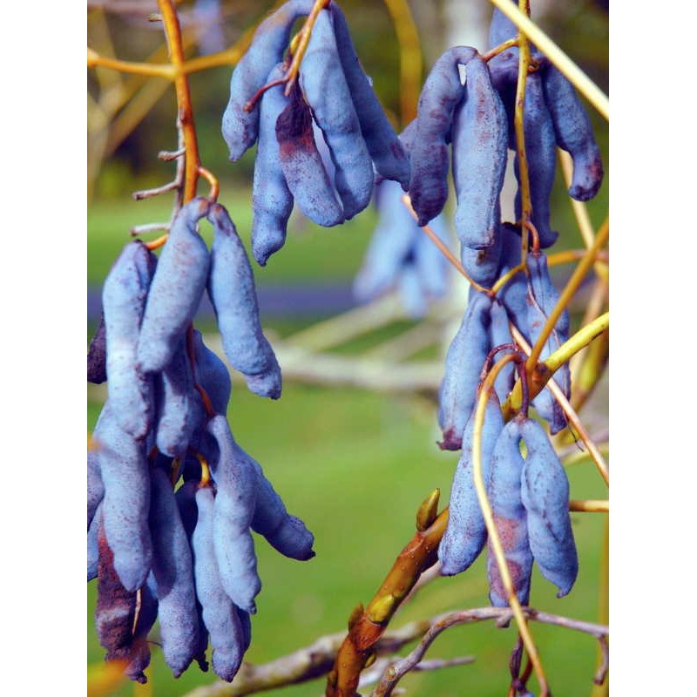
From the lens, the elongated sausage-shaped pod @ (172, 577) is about 29 inches away.
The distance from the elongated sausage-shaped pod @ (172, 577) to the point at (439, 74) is 10 inches.
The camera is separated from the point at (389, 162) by 29 inches.
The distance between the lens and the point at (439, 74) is 29 inches.
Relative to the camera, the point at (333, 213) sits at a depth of 28 inches.
